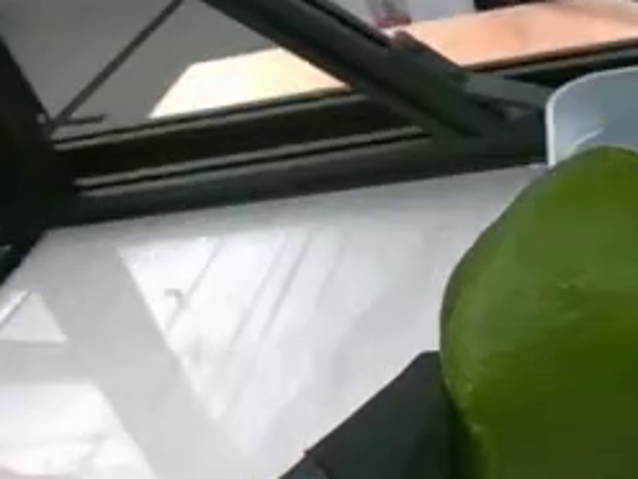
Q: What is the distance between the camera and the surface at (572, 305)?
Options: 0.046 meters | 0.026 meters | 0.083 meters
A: 0.083 meters
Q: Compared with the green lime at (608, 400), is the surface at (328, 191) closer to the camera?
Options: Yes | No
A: No
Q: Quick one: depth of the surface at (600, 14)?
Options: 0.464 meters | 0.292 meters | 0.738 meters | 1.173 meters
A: 0.464 meters
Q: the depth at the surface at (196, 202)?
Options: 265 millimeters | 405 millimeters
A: 405 millimeters
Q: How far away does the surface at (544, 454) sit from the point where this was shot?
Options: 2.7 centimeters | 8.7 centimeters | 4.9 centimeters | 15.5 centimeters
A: 8.7 centimeters
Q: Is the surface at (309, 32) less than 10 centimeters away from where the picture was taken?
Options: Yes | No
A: No
